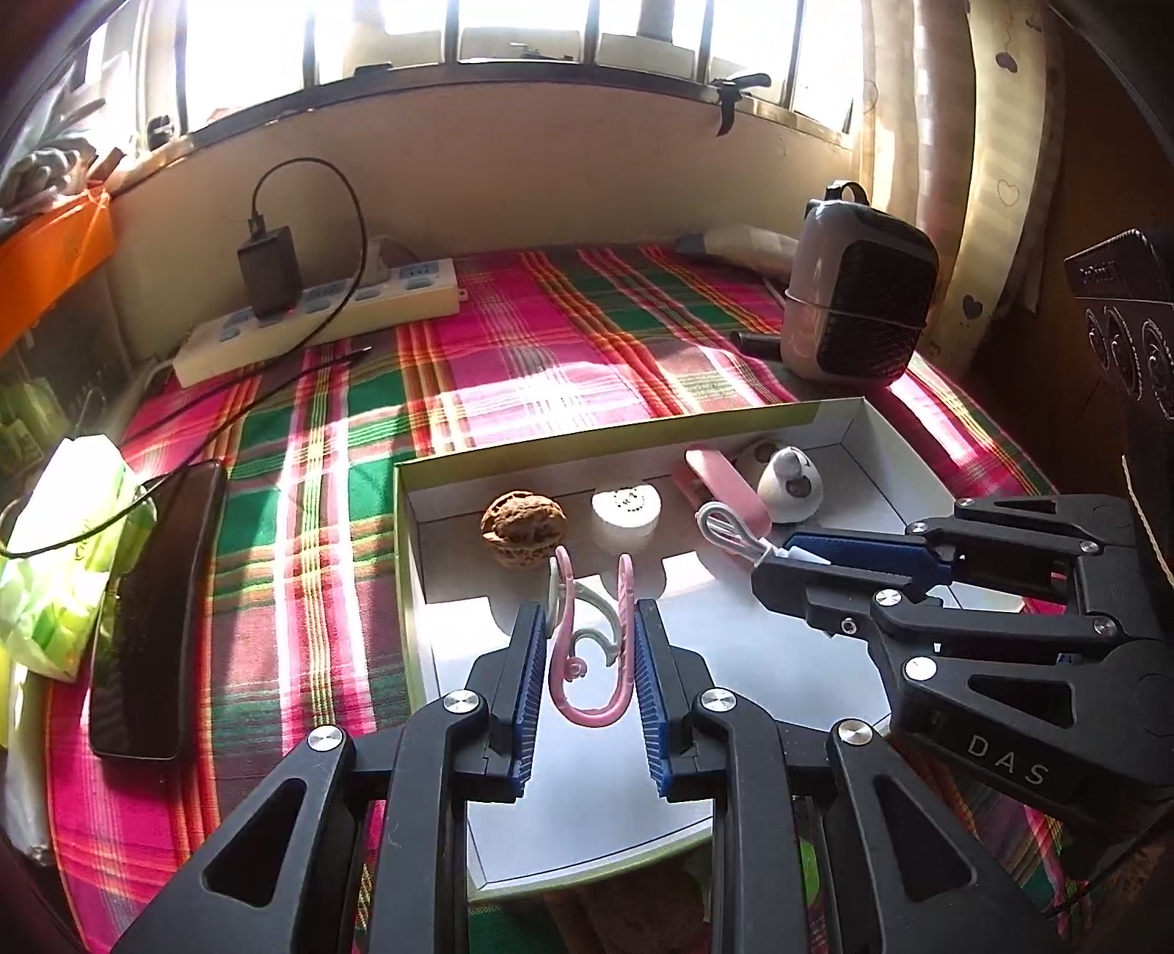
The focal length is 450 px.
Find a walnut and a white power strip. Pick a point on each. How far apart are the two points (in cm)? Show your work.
Walnut: pixel (523, 525), depth: about 15.7 cm
White power strip: pixel (238, 339), depth: about 25.7 cm
Gap across the image: about 28.0 cm
Depth gap = 25.7 - 15.7 = 10.0 cm
Distance = sqrt(gap across the image^2 + depth gap^2) = sqrt(28.0^2 + 10.0^2) = 29.7 cm
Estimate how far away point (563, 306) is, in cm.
33.6
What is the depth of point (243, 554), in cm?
16.4
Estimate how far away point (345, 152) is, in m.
0.283
